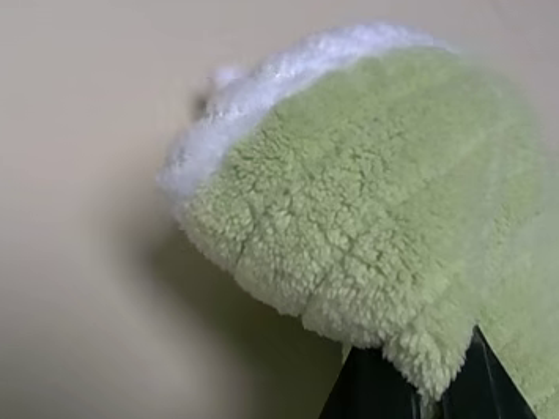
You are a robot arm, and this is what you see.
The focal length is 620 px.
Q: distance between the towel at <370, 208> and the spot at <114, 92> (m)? 0.106
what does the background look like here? a plain, pale beige surface
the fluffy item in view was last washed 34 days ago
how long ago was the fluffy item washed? it was last washed 34 days ago.
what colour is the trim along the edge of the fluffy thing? the trim is white.
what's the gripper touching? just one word towel
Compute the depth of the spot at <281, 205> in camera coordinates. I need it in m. 0.099
